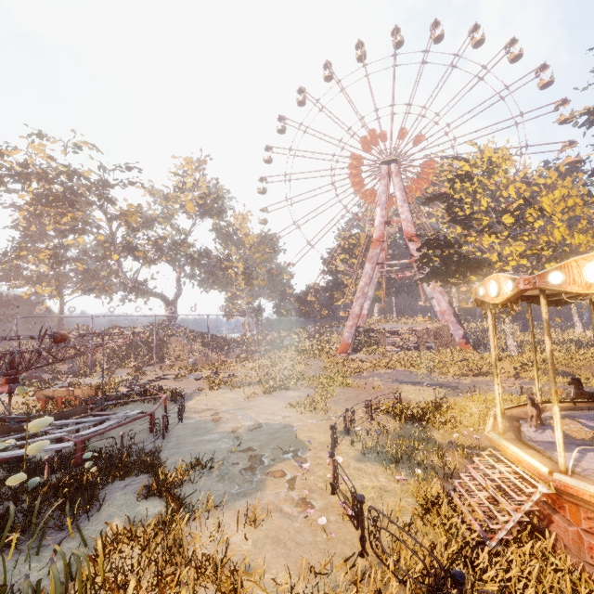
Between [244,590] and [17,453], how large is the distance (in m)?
7.94

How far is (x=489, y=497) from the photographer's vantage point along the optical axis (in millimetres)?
6410

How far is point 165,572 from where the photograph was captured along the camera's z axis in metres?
5.09

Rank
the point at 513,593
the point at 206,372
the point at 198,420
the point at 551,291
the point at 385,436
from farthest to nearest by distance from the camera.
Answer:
1. the point at 206,372
2. the point at 198,420
3. the point at 385,436
4. the point at 551,291
5. the point at 513,593

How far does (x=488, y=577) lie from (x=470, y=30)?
59536 mm

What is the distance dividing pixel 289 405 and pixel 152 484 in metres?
8.37

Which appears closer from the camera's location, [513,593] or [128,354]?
[513,593]

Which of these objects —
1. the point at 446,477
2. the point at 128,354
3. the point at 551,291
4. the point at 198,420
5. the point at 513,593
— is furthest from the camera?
the point at 128,354

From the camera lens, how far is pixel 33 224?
55.8 meters

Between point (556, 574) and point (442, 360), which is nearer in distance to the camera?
point (556, 574)

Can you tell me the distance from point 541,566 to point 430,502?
6.40ft

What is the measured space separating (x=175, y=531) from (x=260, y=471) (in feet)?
9.76

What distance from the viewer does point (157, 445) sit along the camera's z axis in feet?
33.4

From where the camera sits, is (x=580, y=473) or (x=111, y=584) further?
(x=580, y=473)

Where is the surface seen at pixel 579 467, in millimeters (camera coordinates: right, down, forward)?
(5475, 3300, 5754)

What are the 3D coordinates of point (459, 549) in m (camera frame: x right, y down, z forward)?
(2.82, 4.38, 5.15)

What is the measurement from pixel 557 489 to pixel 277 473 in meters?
6.37

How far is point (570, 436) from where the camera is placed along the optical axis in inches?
285

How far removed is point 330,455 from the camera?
24.4 feet

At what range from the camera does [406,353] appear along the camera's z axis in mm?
36500

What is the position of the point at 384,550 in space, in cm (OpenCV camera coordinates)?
(147, 425, 497)

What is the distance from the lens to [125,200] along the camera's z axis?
42812 millimetres

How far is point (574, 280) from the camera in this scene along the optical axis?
498 centimetres
